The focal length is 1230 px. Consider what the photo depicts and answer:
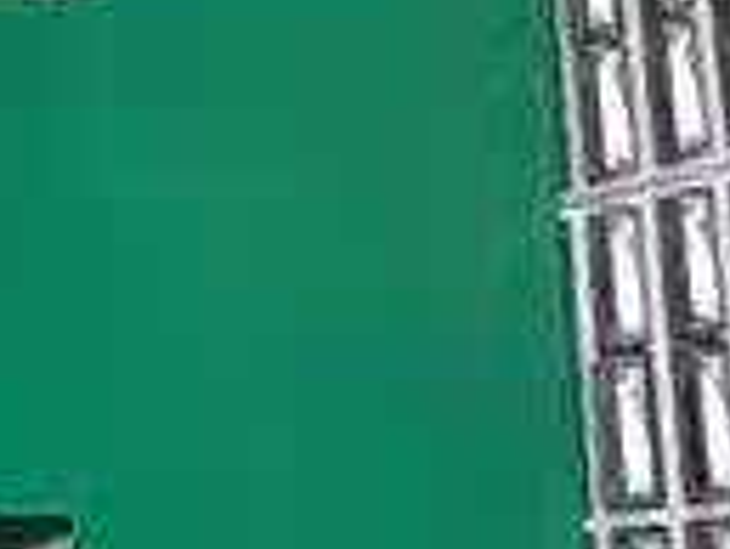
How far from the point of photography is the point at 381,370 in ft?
1.701

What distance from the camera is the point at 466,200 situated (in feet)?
1.915

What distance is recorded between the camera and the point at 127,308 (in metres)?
0.429

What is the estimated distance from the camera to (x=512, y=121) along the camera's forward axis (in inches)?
24.70

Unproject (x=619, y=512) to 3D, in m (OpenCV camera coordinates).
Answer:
(0.126, 0.118, 0.595)

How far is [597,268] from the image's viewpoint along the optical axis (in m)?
0.626

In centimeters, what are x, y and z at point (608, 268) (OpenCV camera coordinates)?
(12.6, -0.3, 62.0)

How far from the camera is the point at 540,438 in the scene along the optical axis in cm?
59.3

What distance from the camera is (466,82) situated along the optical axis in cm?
60.1

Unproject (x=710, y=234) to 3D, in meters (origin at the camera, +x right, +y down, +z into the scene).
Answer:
(0.169, -0.019, 0.582)

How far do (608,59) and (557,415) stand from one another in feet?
0.626

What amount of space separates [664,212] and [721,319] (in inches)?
2.59

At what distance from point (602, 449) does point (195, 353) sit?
245 millimetres

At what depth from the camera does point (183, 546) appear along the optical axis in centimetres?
42.8

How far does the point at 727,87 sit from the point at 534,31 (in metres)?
0.118

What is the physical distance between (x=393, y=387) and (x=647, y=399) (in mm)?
144

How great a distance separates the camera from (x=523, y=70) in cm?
64.3
